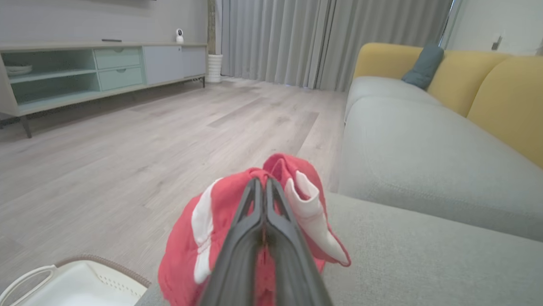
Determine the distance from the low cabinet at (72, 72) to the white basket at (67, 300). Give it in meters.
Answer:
Looks like 1.593 m.
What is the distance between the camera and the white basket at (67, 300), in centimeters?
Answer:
Somewhere near 45.8 cm.
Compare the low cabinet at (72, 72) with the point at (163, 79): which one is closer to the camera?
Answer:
The closer one is the low cabinet at (72, 72).
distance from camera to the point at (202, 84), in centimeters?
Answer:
Roughly 305.3 cm.
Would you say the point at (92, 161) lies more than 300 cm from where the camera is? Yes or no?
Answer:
no
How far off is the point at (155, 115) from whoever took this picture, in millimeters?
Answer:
I'd say 1880 mm.
